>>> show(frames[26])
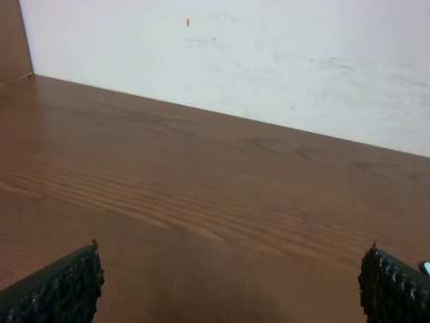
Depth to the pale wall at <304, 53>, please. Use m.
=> Approx. 0.532 metres
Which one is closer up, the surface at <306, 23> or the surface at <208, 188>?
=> The surface at <208, 188>
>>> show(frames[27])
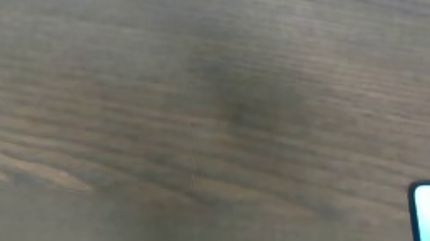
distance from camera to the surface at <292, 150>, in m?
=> Approx. 0.403 metres
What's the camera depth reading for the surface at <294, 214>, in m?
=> Approx. 0.380 metres
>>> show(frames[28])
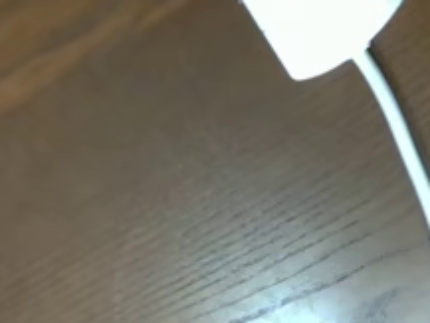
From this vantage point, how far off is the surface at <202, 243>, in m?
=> Approx. 0.348 metres
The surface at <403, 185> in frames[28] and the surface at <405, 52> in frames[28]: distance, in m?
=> Approx. 0.066 metres
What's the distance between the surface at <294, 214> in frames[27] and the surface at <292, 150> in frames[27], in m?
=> Approx. 0.050 metres
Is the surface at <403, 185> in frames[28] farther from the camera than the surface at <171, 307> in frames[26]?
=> Yes
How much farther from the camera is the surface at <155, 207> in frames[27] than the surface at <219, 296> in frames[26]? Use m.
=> 0.106 metres
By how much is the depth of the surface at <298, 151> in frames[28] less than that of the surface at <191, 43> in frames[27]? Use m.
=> 0.111 metres
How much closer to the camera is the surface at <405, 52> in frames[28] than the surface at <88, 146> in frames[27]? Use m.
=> 0.083 metres
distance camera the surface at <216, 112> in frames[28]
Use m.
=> Approx. 0.330 metres
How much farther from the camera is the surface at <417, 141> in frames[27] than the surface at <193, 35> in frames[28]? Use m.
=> 0.092 metres
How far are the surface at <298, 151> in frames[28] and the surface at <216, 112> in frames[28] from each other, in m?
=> Approx. 0.046 metres
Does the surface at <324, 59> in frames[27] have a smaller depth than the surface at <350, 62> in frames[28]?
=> No
